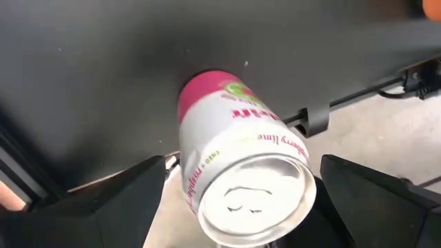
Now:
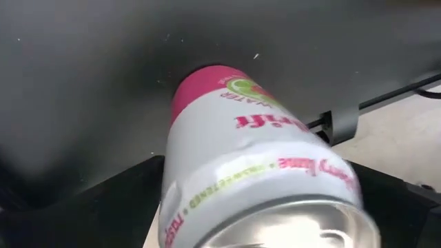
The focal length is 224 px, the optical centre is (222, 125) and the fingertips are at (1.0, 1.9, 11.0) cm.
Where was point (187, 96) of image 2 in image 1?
[192, 96]
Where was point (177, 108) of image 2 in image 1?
[185, 106]
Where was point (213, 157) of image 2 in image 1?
[219, 133]
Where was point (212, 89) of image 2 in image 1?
[213, 91]
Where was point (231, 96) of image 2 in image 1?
[228, 96]
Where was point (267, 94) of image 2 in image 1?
[254, 94]
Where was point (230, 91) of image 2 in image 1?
[227, 93]
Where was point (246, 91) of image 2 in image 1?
[238, 92]
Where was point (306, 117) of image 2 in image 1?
[286, 112]
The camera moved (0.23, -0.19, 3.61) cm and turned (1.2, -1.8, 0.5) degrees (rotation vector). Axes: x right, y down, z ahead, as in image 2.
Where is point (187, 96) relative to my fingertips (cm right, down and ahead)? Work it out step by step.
In image 1: (192, 96)
Lens distortion: small
Without the rotation = (192, 96) rotated by (-1.2, 1.8, -0.5) degrees = (199, 101)
Shift in x = 199 - 187 = 12 px
Pixels from centre = 199 - 222 = -23 px
Depth = (focal length · move right - pixels from centre · move ahead) / shift = (224 · 0.23 - (-23) · 3.61) / 12 = (51.52 - (-83.03)) / 12 = 134.55 / 12 = 11.2 cm
Right of the camera = (x - centre x) · depth / focal length = (187 - 222) · 11.2 / 224 = -1.8 cm
Down from the camera = (y - centre y) · depth / focal length = (96 - 125) · 11.2 / 224 = -1.4 cm
From the fingertips = (right, down, depth) - fingertips = (-1.8, -1.4, 11.2) - (1.0, 1.9, 11.0) = (-2.8, -3.3, 0.2) cm
Would closing now pinch that exact spot? no
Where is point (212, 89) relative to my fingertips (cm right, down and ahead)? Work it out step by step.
In image 1: (213, 91)
Lens distortion: small
Without the rotation = (213, 91) rotated by (-1.2, 1.8, -0.5) degrees = (220, 96)
Shift in x = 220 - 212 = 8 px, too small to triangulate
Depth ≈ 10.7 cm
Right of the camera = (x - centre x) · depth / focal length = (212 - 222) · 10.7 / 224 = -0.5 cm
Down from the camera = (y - centre y) · depth / focal length = (89 - 125) · 10.7 / 224 = -1.7 cm
From the fingertips = (right, down, depth) - fingertips = (-0.5, -1.7, 10.7) - (1.0, 1.9, 11.0) = (-1.5, -3.6, -0.3) cm
Would closing now pinch that exact spot? no
